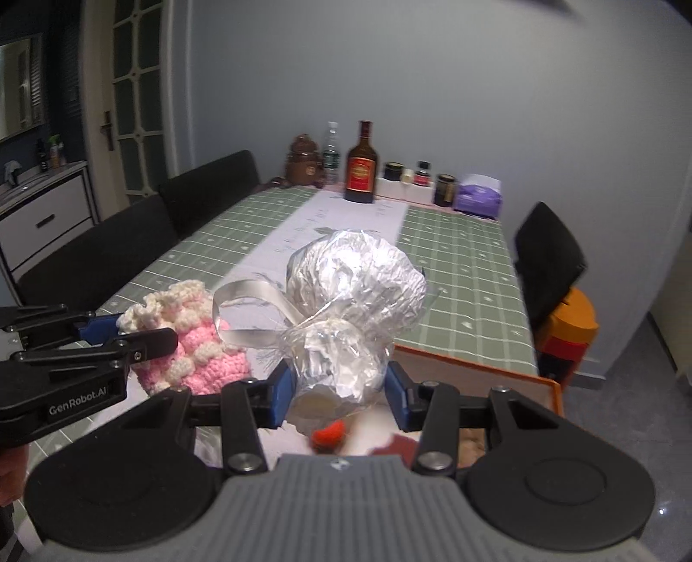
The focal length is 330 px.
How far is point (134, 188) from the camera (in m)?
1.59
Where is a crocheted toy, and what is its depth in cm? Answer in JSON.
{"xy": [203, 363], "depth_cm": 20.0}
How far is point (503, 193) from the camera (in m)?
0.96
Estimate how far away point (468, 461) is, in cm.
26.8
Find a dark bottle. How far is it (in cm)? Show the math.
Pixel: (361, 162)
Opposite edges: (346, 159), (377, 163)
Apparent size = √((377 − 346)² + (163 − 159)²) = 31 px
Real size ≈ 9.1 cm
Depth = focal length × real size / apparent size = 330 × 9.1 / 31 = 96.9 cm
